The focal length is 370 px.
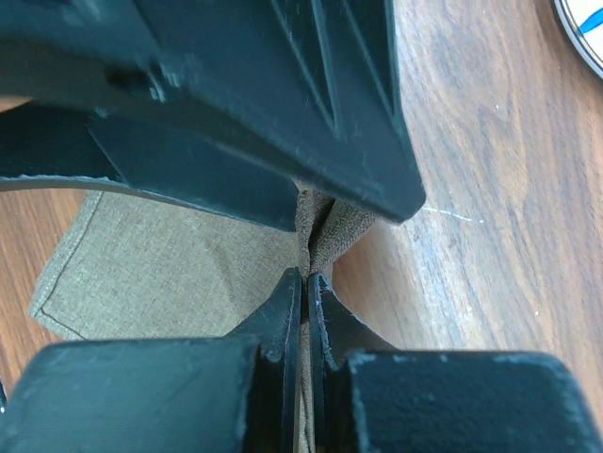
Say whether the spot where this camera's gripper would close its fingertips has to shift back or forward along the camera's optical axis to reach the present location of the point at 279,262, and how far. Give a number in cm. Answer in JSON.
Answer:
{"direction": "forward", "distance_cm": 8.3}

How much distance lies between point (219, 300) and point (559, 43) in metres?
0.251

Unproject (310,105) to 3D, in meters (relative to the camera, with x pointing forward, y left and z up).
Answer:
(0.078, 0.000, 0.027)

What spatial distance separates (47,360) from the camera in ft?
0.109

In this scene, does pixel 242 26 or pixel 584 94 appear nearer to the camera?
pixel 242 26

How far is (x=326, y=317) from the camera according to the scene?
0.093m

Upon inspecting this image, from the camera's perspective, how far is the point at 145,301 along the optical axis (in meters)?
0.250

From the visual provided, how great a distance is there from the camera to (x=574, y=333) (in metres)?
0.211

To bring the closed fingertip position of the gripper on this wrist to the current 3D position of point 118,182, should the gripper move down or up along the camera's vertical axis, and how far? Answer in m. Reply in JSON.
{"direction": "up", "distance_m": 0.033}

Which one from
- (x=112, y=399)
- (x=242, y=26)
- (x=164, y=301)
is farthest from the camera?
(x=164, y=301)

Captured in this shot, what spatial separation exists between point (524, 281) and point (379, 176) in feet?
0.554

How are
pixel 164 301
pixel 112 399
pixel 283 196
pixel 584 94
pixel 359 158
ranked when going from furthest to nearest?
pixel 164 301, pixel 584 94, pixel 283 196, pixel 359 158, pixel 112 399

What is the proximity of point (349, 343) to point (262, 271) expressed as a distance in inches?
6.34

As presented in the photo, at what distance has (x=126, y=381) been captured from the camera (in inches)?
1.25

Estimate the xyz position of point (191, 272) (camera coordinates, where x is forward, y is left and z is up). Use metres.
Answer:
(0.243, 0.077, -0.026)

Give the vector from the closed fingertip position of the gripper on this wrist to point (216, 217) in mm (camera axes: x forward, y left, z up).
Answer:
(87, 58, 27)

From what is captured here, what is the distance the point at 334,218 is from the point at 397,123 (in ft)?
0.151

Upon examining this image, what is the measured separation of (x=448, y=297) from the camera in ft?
0.724

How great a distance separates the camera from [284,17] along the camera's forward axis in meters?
0.074

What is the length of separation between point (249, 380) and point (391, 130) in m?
0.077

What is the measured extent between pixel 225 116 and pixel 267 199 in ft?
0.257

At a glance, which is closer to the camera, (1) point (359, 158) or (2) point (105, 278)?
(1) point (359, 158)

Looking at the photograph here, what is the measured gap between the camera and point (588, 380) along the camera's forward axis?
21.1 centimetres

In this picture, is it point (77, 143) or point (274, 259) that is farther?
point (274, 259)

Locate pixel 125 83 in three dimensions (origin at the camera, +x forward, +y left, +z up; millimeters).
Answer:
(52, 26, 21)

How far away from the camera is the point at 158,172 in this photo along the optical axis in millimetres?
117

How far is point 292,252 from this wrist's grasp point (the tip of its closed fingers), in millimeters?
81
